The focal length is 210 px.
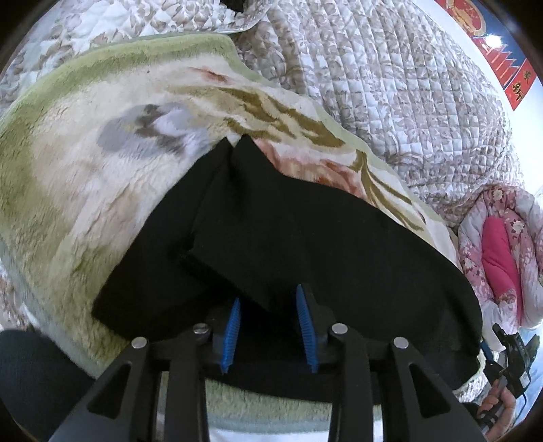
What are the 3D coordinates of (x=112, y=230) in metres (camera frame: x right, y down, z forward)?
(-0.082, -0.002, 0.088)

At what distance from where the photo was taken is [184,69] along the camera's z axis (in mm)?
194

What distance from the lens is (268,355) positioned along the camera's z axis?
4.04 inches

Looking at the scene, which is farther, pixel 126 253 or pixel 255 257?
pixel 255 257

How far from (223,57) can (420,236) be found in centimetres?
48.2

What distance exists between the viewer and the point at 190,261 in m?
0.098

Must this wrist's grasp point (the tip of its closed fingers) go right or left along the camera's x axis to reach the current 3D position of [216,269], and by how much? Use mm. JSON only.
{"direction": "left", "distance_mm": 25}

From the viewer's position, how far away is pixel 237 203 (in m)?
0.129

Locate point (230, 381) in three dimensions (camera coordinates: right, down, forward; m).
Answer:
(-0.021, 0.081, 0.092)

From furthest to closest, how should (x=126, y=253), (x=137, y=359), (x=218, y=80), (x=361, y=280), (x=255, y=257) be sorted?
(x=218, y=80) > (x=361, y=280) > (x=255, y=257) > (x=126, y=253) > (x=137, y=359)

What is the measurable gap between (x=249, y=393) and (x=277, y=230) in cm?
10.4

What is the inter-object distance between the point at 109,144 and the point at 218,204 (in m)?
0.099

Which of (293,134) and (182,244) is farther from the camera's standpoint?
(293,134)

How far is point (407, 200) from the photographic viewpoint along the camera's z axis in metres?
0.346

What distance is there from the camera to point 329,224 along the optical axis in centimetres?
17.2

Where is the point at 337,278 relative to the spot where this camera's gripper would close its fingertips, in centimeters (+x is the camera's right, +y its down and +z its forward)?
(5.2, -0.1, 1.6)

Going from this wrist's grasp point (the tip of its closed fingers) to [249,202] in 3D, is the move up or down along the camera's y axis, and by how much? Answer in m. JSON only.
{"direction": "up", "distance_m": 0.054}

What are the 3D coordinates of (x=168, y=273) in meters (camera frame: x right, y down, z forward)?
(-0.051, 0.020, 0.096)

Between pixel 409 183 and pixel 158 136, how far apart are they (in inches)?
23.26

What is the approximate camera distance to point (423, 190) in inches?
18.50

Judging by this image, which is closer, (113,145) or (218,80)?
(113,145)

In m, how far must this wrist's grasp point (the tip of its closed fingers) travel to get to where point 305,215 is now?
0.067

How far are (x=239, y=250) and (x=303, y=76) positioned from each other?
0.427 m

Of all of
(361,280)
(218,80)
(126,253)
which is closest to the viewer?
(126,253)

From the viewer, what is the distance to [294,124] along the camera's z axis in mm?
270

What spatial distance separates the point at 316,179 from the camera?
239 mm

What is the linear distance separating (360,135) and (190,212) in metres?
0.456
